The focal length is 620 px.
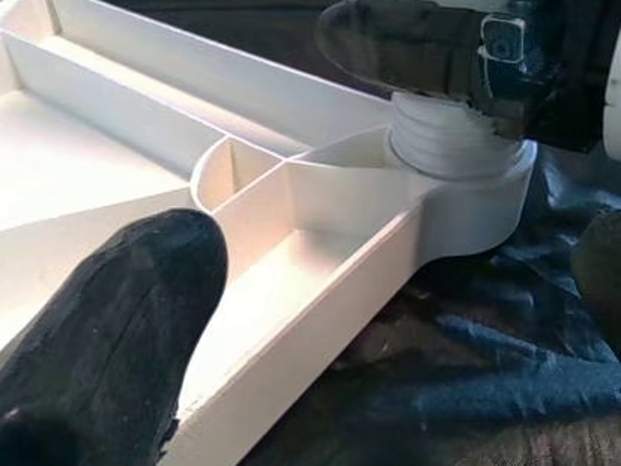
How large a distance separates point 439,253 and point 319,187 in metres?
0.049

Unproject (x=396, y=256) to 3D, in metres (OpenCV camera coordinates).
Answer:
(0.028, 0.007, 0.196)

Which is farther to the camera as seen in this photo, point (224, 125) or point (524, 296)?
point (224, 125)

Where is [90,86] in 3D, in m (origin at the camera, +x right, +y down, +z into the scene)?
(-0.100, -0.067, 0.285)

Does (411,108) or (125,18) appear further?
(125,18)

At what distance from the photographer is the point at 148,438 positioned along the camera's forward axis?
0.075 m

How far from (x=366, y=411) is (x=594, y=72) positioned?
110mm

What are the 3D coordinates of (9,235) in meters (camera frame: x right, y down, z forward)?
(-0.099, 0.000, 0.209)

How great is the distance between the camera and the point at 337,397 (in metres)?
0.182

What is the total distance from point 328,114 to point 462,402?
0.421ft

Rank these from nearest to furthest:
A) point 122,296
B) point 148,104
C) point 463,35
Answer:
point 122,296 → point 463,35 → point 148,104

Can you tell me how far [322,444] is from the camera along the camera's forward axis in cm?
17.2

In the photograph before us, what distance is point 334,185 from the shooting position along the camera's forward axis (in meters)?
0.214

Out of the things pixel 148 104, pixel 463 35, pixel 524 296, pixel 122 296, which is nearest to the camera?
pixel 122 296

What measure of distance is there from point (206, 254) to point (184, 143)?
168 millimetres

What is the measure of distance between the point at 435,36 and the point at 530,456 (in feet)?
0.375

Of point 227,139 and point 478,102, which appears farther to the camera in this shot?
point 227,139

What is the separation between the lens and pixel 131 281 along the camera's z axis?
75 millimetres

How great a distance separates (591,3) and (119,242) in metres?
0.124

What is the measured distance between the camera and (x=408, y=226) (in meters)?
0.196

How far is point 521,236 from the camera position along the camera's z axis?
0.726ft

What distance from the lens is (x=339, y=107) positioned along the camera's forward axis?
24.5 cm

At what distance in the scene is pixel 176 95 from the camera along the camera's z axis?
311 millimetres
